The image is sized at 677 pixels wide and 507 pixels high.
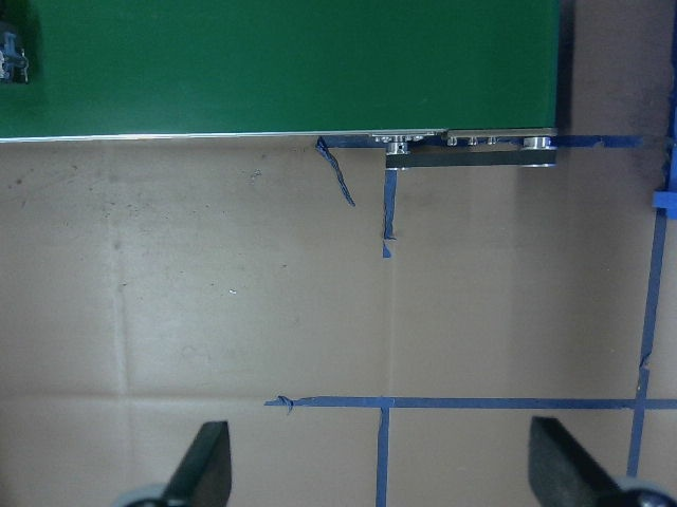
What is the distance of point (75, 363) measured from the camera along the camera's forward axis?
46.2 centimetres

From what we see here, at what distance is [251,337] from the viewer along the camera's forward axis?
17.89 inches

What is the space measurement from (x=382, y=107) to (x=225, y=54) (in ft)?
0.384

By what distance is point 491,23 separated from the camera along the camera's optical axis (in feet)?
1.125

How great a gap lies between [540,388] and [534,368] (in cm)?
2.1

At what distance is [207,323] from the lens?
1.487 feet

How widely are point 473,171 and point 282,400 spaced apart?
10.72 inches

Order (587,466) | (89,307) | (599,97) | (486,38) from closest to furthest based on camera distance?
(587,466) < (486,38) < (599,97) < (89,307)

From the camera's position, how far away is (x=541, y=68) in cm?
34.6

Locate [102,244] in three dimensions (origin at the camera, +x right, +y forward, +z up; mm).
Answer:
(-215, 443, 8)

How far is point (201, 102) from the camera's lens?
353mm

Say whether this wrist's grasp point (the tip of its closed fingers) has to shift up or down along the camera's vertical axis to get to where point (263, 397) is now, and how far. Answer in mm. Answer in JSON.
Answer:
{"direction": "down", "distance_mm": 78}

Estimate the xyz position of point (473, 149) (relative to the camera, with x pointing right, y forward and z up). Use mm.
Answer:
(99, 367, 78)

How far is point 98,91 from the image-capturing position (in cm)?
35.3

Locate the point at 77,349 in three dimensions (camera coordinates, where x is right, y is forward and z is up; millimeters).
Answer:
(-246, 460, -90)

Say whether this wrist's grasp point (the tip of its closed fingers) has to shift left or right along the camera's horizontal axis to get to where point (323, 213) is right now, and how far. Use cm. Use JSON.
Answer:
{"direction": "left", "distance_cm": 2.7}

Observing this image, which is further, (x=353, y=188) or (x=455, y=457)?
(x=455, y=457)

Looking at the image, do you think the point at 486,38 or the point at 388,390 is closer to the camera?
the point at 486,38

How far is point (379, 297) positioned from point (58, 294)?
29.4 cm

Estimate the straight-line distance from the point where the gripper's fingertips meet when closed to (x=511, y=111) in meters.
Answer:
0.270

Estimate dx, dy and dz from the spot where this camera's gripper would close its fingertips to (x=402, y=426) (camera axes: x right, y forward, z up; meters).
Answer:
(0.047, 0.305, -0.106)

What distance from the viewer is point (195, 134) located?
1.168 ft

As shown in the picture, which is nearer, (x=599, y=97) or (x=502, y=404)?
(x=599, y=97)

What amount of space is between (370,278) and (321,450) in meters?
0.175

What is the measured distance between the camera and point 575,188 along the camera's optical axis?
42.7 centimetres

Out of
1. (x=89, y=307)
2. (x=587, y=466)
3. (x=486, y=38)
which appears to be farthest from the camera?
(x=89, y=307)

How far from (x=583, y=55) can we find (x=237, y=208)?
1.052 ft
